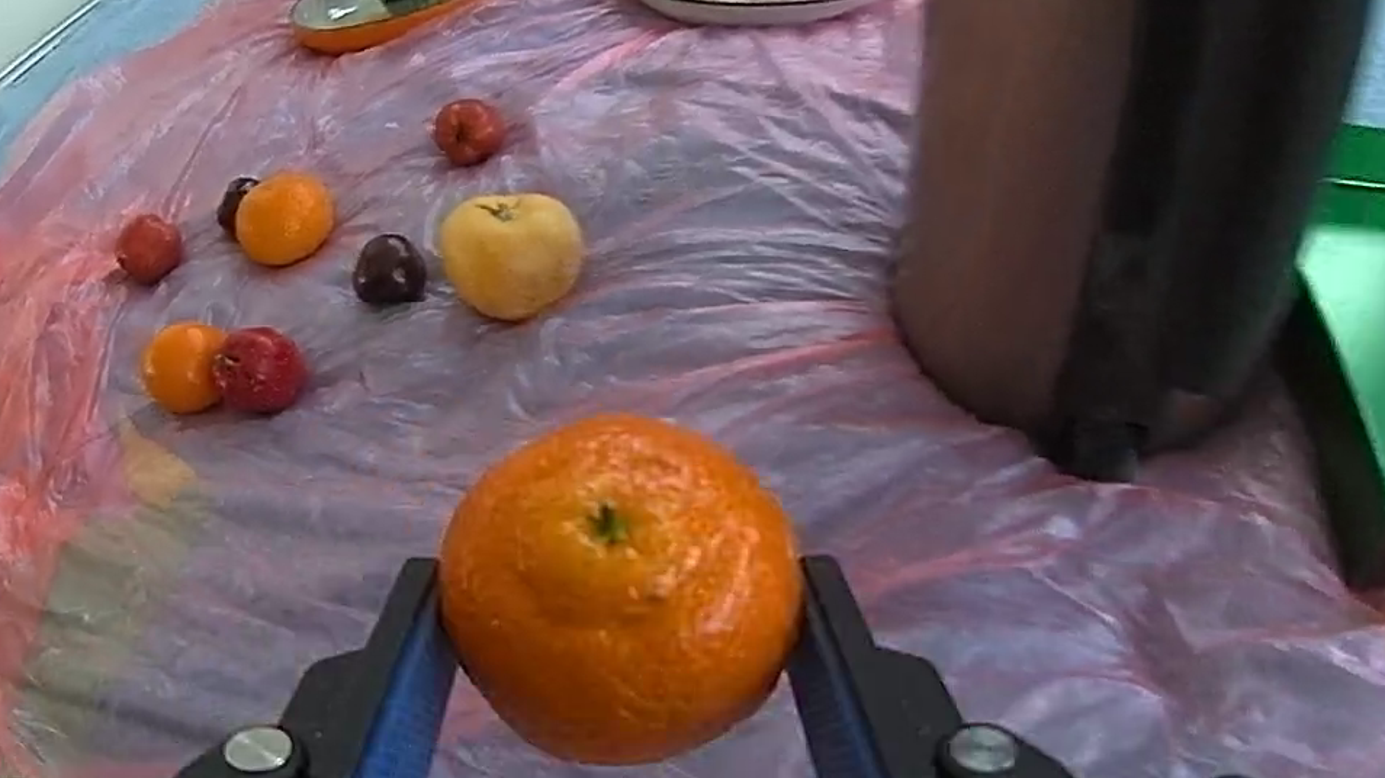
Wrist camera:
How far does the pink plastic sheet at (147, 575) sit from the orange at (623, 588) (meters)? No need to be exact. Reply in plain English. The orange at (623, 588) and the pink plastic sheet at (147, 575) are 0.24 meters apart.
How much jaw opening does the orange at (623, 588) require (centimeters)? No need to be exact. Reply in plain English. To grasp the orange at (623, 588), the gripper must open about 4 centimeters.
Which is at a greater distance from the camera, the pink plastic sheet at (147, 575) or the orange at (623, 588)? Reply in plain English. Between the pink plastic sheet at (147, 575) and the orange at (623, 588), the object deeper in the scene is the pink plastic sheet.
